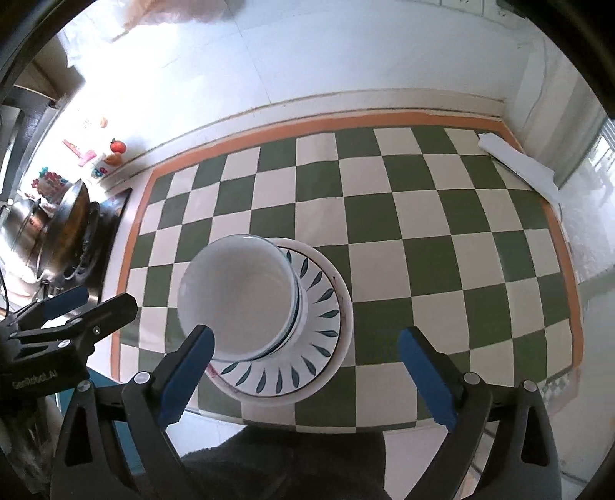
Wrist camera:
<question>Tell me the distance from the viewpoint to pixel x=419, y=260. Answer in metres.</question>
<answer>Maybe 0.295 metres.</answer>
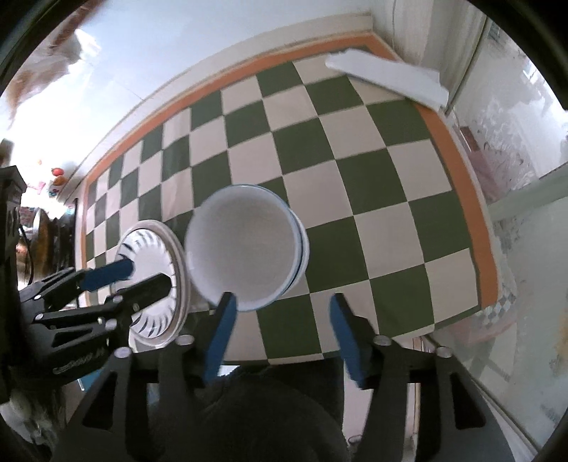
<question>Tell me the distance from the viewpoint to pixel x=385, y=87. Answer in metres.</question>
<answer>Maybe 0.263 metres.</answer>
